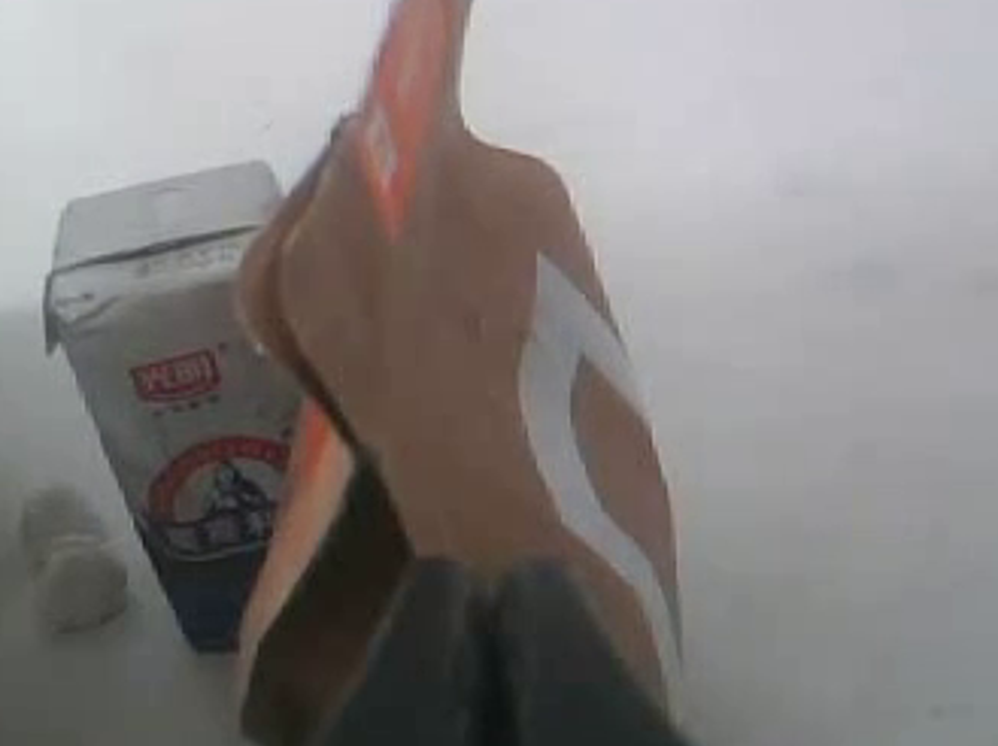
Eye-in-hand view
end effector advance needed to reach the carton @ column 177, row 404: 0.18 m
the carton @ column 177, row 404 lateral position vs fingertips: 0.06 m to the left
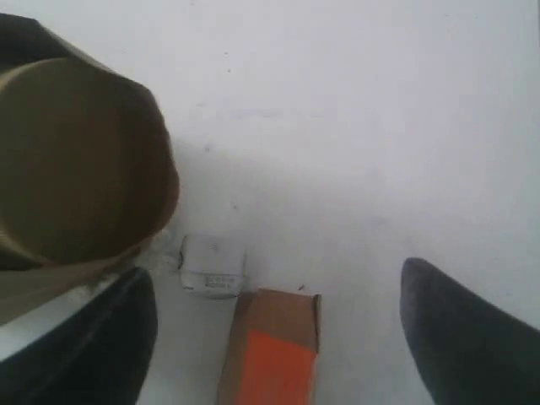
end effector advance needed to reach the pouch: 0.11 m
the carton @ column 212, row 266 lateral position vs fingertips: 0.04 m to the left
